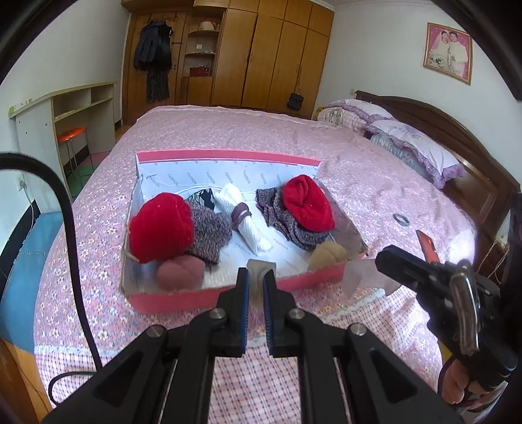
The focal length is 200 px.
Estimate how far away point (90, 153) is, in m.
1.48
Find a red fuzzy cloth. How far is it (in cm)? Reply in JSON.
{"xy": [305, 201], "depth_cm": 25.9}
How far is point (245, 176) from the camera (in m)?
0.28
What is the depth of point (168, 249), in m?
0.17
